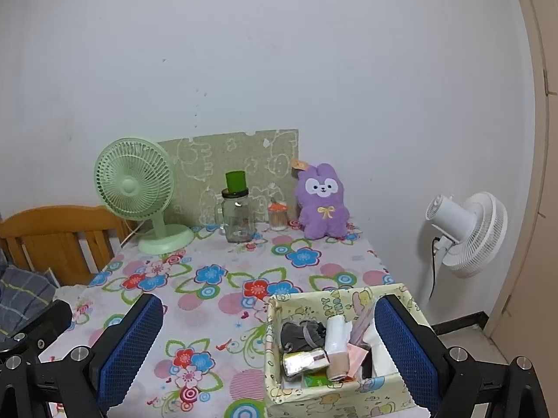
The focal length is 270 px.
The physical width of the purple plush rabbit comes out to twelve centimetres.
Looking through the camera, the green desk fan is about fifty-six centimetres away.
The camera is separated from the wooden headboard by eighty-three centimetres.
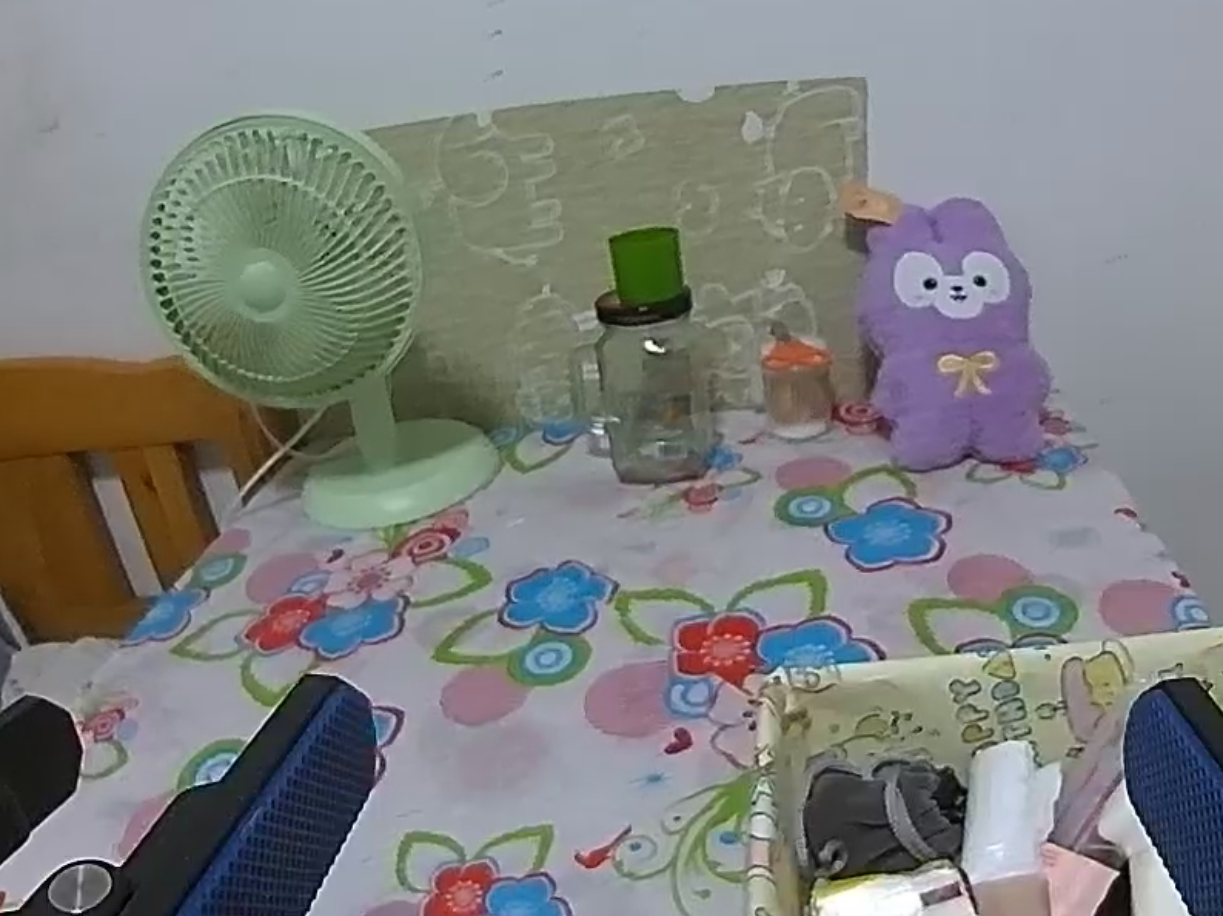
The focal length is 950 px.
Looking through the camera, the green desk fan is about fifty-six centimetres away.
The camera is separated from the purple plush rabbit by sixty-eight centimetres.
